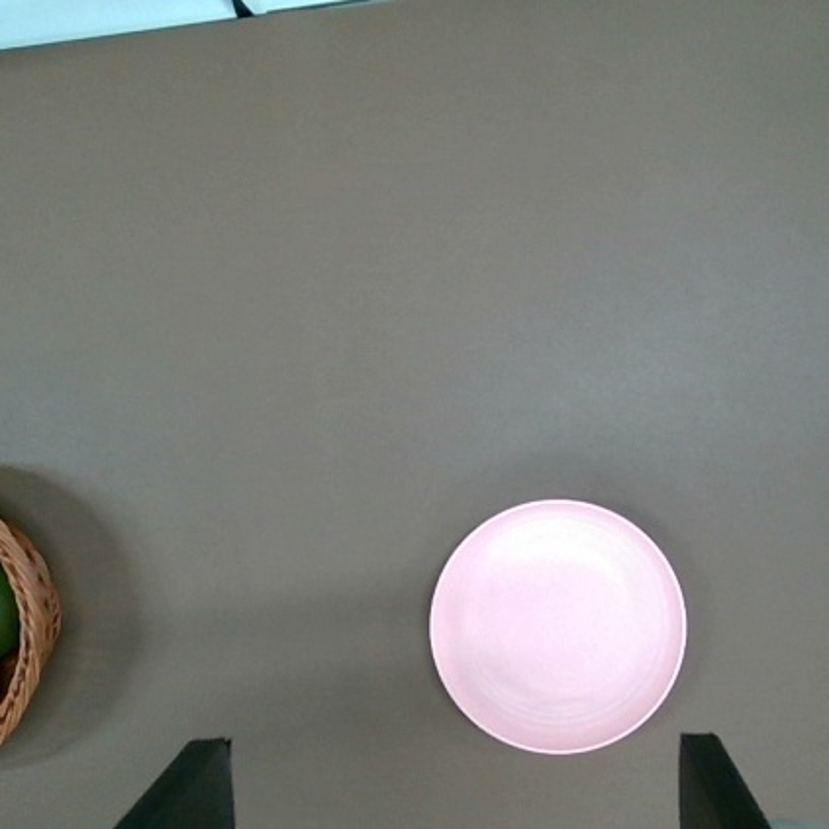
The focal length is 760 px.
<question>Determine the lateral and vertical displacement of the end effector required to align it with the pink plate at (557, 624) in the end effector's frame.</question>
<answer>right 5.5 cm / down 10.9 cm</answer>
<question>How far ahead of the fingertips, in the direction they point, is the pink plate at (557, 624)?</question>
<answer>42.6 cm</answer>
